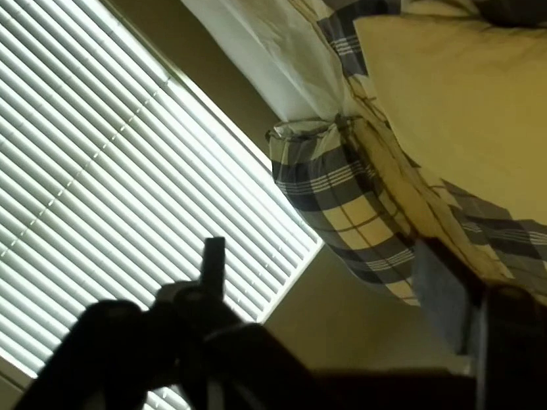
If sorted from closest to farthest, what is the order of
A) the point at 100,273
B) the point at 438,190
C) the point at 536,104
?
the point at 536,104 < the point at 438,190 < the point at 100,273

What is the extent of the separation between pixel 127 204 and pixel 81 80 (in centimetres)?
40.6

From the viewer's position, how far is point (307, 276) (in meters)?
1.793

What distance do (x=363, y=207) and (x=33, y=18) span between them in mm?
1096

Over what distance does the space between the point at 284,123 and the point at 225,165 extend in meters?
0.250

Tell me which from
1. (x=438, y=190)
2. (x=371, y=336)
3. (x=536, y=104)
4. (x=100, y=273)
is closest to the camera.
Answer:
(x=536, y=104)

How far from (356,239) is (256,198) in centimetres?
44.5

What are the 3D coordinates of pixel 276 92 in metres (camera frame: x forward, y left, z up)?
(1.431, -0.007, 0.335)

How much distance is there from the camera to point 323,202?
51.91 inches

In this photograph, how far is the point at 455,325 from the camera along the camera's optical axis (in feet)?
0.467

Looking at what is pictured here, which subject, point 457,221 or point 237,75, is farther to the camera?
point 237,75

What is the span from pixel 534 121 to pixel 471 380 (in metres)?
0.759

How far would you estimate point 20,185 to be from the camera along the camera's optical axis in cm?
139.6

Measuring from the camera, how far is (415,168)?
119.5 cm

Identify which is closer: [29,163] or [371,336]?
[29,163]

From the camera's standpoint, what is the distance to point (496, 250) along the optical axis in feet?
3.997

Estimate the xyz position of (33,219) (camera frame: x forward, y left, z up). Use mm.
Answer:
(1419, 734, -45)

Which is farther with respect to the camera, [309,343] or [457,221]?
[309,343]

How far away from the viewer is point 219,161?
160.5 cm

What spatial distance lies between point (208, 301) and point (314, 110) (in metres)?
1.256

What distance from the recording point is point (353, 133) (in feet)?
4.086

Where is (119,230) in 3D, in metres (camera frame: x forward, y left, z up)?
(1.514, 0.493, -0.084)

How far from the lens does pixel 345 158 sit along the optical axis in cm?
125.7
